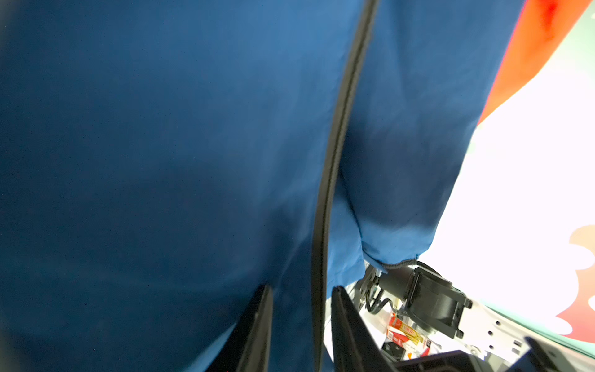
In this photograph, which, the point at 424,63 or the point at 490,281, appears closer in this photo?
the point at 424,63

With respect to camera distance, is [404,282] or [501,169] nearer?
[404,282]

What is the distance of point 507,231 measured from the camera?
544 millimetres

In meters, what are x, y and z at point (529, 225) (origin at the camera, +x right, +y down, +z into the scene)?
(0.564, 0.103, 0.511)

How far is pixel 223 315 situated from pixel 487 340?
1.433ft

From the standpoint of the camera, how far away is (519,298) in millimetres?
575

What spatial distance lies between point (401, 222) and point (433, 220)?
0.131 feet

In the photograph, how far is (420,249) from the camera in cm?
26.2

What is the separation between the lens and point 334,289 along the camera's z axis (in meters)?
0.10

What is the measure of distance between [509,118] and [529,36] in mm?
362

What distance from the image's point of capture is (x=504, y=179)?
511 millimetres

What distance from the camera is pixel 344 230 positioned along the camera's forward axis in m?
0.22

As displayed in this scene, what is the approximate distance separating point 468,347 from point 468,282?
1.339 feet

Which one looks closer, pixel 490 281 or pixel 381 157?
pixel 381 157

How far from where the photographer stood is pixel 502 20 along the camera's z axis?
10.6 cm

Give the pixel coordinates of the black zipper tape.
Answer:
(335, 154)

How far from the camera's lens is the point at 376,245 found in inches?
9.98

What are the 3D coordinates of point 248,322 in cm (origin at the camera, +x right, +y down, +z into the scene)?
(-1.8, 4.6, 7.2)
